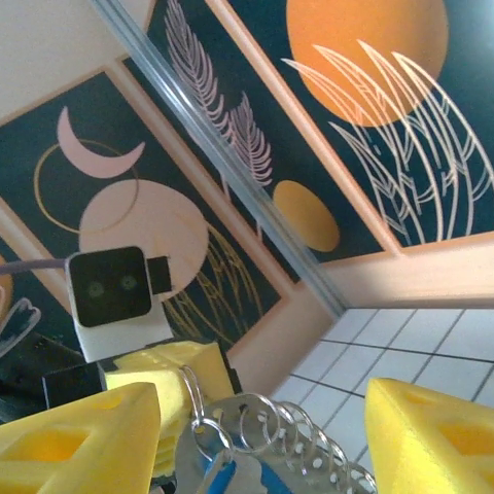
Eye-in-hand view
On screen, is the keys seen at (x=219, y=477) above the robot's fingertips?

no

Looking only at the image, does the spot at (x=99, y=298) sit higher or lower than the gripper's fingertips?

higher

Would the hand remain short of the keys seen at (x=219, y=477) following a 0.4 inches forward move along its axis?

yes

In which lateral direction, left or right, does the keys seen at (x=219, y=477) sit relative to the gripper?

left

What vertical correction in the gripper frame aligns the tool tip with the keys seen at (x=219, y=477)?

2.3 inches down

